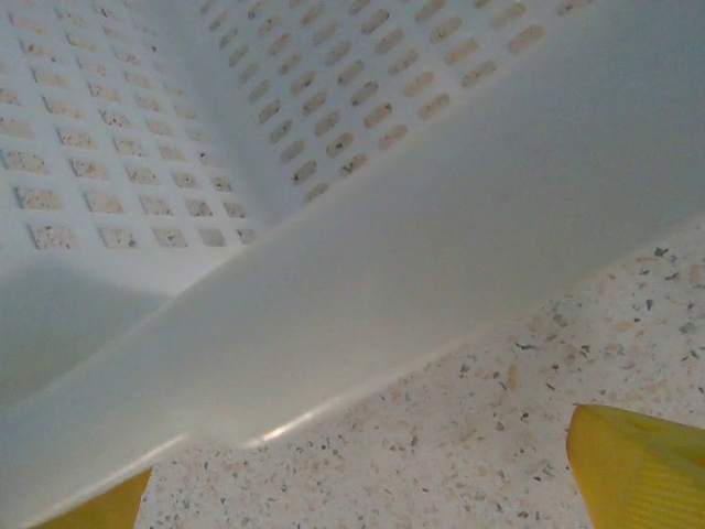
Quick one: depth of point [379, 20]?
14.9 cm.

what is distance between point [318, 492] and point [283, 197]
10.8 cm.

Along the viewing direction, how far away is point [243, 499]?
16.6 cm.

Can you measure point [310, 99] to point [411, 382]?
10.7 cm.

